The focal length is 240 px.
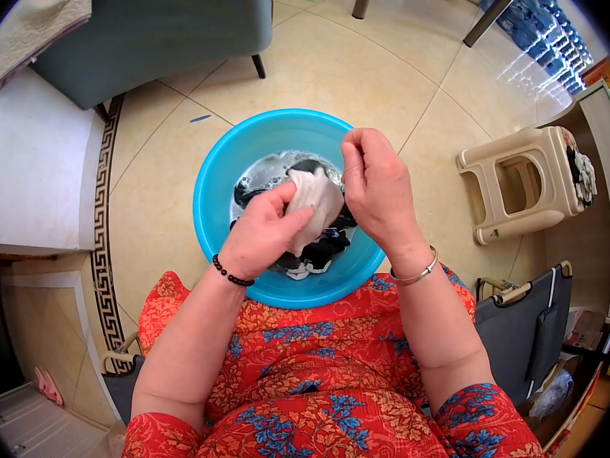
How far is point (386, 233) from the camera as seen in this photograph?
0.212 m

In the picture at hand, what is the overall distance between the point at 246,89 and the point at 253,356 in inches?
34.71

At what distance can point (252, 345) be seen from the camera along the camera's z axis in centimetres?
34.9

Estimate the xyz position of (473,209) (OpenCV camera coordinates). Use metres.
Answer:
(0.687, -0.079, 0.777)

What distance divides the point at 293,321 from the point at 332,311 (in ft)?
0.231

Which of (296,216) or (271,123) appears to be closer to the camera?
(296,216)

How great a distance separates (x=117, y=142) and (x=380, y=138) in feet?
3.408

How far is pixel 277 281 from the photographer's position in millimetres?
438

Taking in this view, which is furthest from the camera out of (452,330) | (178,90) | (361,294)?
(178,90)

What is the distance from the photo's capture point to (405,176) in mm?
203

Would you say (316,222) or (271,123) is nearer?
(316,222)

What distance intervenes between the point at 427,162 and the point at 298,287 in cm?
67.6

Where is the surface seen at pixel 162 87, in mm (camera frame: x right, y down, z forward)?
(-615, -625, 754)

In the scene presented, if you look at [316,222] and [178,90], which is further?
[178,90]

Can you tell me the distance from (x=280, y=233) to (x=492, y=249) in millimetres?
983

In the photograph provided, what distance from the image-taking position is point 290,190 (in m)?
0.249

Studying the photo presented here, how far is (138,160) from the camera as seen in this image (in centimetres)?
71.3

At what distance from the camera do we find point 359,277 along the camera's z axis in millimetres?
404

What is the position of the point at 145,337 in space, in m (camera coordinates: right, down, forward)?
(-0.222, 0.153, 0.247)

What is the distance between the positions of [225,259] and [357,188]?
142mm

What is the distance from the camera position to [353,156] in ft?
0.728

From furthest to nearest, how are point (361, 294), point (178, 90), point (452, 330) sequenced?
point (178, 90)
point (361, 294)
point (452, 330)

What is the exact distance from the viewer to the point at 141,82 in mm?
748
